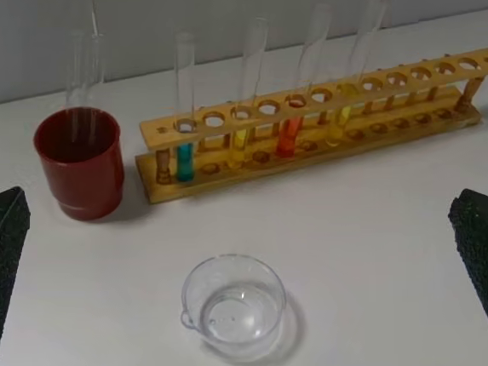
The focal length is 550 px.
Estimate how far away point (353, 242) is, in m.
0.543
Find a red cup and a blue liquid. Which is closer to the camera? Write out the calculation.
Red cup: pixel (88, 187), depth ≈ 52.2 cm
Blue liquid: pixel (184, 174), depth ≈ 57.5 cm
Comparison: 52.2 < 57.5
Closer to the camera: red cup
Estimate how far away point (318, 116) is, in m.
0.631
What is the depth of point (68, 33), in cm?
64.6
